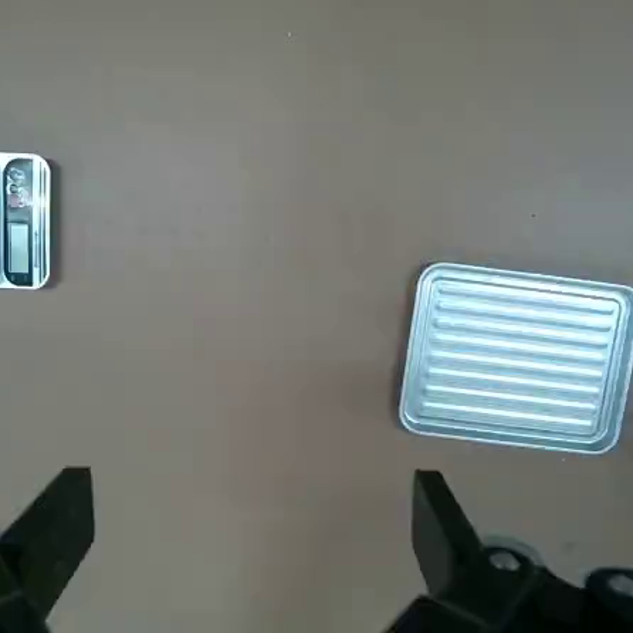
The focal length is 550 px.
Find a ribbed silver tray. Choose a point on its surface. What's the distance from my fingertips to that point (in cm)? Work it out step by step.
Where the fingertips would meet: at (257, 479), depth: about 15.6 cm
Ribbed silver tray: at (521, 356), depth: about 63.2 cm
Ahead = object depth - fingertip depth = 63.2 - 15.6 = 47.6 cm
Right of the fingertips: about 27.9 cm
Down from the fingertips: about 1.5 cm
Distance = sqrt(ahead^2 + right^2 + down^2) = sqrt(47.6^2 + 27.9^2 + 1.5^2) = 55.2 cm
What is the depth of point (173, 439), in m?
0.650
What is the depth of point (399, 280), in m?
0.627
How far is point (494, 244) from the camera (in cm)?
62.2
